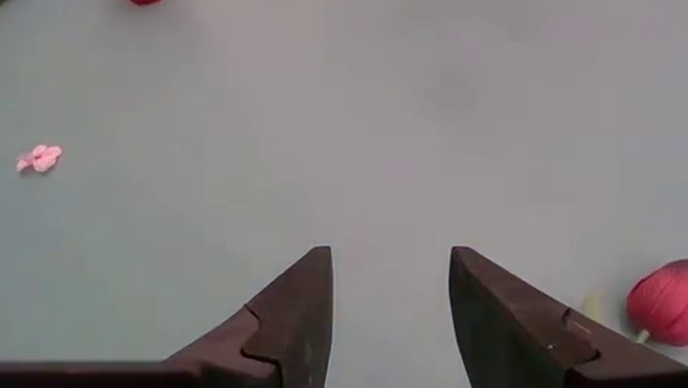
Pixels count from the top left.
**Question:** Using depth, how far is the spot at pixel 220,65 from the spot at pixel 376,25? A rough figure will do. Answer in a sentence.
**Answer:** The distance is about 14 cm.

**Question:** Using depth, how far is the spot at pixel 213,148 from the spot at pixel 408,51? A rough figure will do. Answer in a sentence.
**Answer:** The distance is about 17 cm.

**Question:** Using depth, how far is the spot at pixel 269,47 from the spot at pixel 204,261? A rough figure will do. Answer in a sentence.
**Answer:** The distance is about 19 cm.

